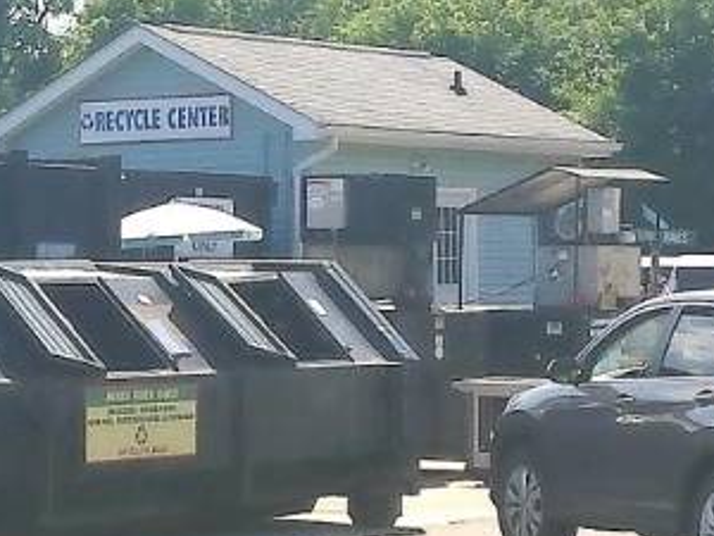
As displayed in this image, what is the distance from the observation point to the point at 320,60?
114ft

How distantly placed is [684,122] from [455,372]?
23512 millimetres

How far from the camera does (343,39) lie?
189 feet

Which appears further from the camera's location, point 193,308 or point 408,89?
point 408,89

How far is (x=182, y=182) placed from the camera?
2468 centimetres

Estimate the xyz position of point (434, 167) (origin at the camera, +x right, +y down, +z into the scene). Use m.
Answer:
(1.02, -1.32, 32.77)

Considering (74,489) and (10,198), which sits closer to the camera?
(74,489)

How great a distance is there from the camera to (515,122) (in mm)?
34818

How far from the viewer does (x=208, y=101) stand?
31.8 metres

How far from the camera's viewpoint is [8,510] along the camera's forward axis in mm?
13752

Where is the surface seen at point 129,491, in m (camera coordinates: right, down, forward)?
(-1.34, 1.32, 14.57)

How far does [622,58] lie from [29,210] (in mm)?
27966

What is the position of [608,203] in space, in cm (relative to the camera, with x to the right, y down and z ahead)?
(240, -62, 2399)

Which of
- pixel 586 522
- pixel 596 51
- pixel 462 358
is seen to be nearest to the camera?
pixel 586 522

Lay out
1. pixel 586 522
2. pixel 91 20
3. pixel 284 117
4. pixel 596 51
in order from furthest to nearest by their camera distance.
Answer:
1. pixel 91 20
2. pixel 596 51
3. pixel 284 117
4. pixel 586 522

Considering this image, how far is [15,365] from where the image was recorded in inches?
554

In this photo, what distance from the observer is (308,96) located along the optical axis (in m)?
31.5

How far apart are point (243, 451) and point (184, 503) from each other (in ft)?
1.79

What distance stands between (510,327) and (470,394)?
1671mm

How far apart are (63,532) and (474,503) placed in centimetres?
458

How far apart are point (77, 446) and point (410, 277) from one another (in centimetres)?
881

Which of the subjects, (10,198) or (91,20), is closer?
(10,198)

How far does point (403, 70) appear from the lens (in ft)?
119
